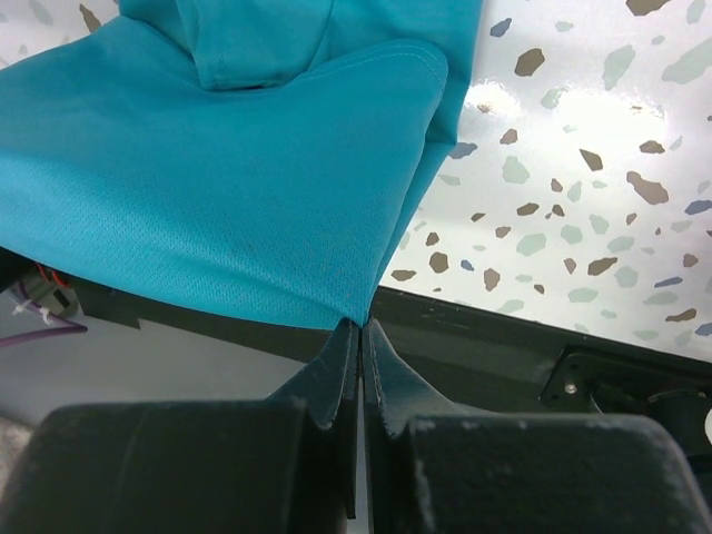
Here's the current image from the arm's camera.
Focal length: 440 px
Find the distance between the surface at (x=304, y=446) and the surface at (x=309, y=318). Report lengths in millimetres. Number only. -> 105
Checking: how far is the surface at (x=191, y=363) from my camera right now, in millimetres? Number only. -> 472
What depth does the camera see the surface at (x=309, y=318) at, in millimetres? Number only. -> 142
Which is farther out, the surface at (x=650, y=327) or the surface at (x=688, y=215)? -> surface at (x=650, y=327)
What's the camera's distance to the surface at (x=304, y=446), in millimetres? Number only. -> 38
